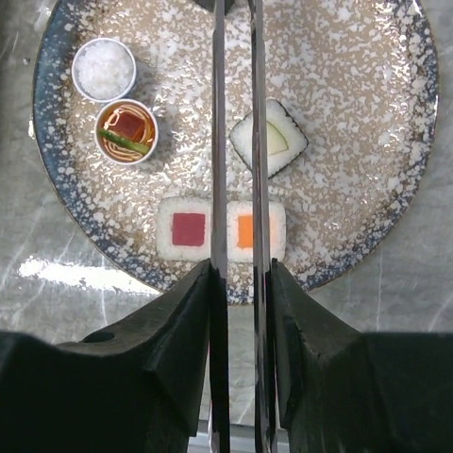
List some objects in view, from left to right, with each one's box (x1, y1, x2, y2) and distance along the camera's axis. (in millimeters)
speckled round plate: [34, 0, 438, 290], 255 mm
small white rice bowl: [72, 38, 137, 103], 233 mm
small noodle soup bowl: [93, 99, 159, 166], 238 mm
white square sushi: [156, 196, 211, 261], 238 mm
white square sushi: [227, 202, 286, 263], 240 mm
white square sushi: [229, 99, 309, 177], 236 mm

